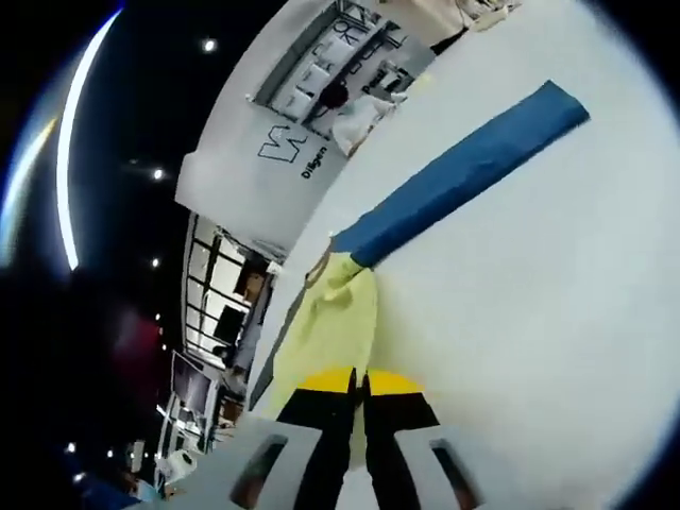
- Please report the distance between the lens and the spot at pixel (226, 332). (in feet)
- 8.9 feet or so.
- If I'm looking through this camera, how far away is the spot at pixel (368, 260), in feet?
- Depth: 0.9 feet.
- Depth of the spot at pixel (219, 293) from the viewer, in feet?
- The depth is 13.8 feet.
- Out of the spot at pixel (500, 139) and the spot at pixel (270, 306), which is closer in?
- The spot at pixel (500, 139) is closest.
- Find the distance between the spot at pixel (296, 84) and the camera. (in feet)
- It's 5.2 feet away.
- What's the distance to the spot at pixel (248, 261) from the camera position, in feet?
- Approximately 11.9 feet.
- If you measured straight from the spot at pixel (500, 139) to the spot at pixel (368, 260) with a ruler, what would you get, in feet?
- About 0.7 feet apart.
